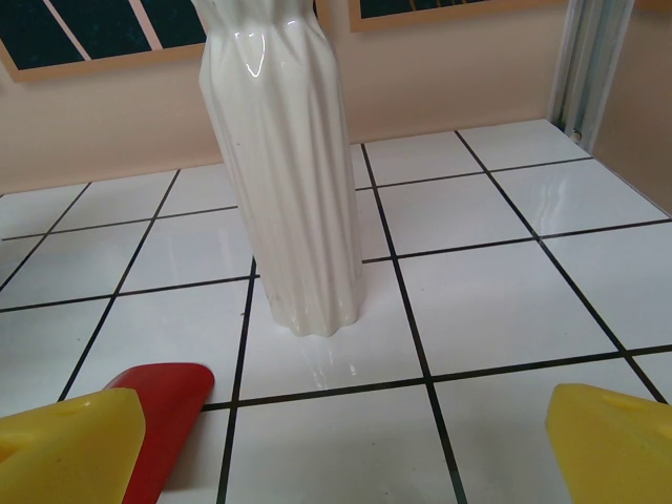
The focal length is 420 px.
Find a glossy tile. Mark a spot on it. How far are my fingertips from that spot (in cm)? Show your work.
Where the fingertips would meet: at (344, 409), depth ~ 9.3 cm
Glossy tile: at (368, 446), depth ~ 18.7 cm
Ahead = object depth - fingertip depth = 18.7 - 9.3 = 9.4 cm
Right of the fingertips ~ 1.3 cm
Down from the fingertips ~ 5.2 cm
Straight-line distance = sqrt(ahead**2 + right**2 + down**2) = sqrt(9.4**2 + 1.3**2 + 5.2**2) = 10.8 cm
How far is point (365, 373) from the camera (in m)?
0.22
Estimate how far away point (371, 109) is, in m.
0.46
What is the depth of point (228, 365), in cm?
23.2
